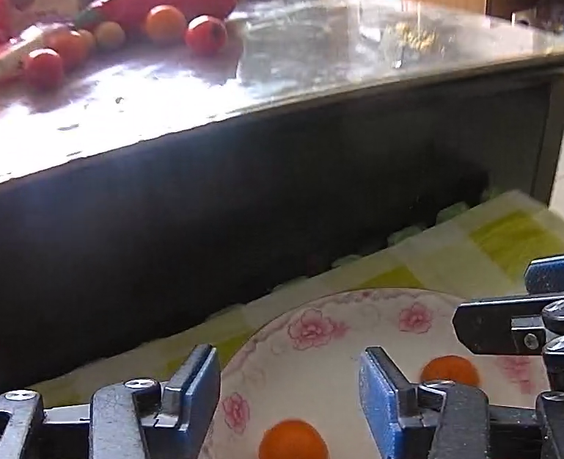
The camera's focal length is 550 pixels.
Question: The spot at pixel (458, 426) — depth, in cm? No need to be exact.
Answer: Approximately 9 cm.

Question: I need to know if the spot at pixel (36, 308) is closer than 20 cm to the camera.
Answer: No

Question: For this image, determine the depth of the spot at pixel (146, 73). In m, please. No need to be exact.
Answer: I'd say 0.35 m.

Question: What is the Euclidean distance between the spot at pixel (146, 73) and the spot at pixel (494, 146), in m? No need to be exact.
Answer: Close to 0.26 m.

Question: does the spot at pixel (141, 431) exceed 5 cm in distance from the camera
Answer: Yes

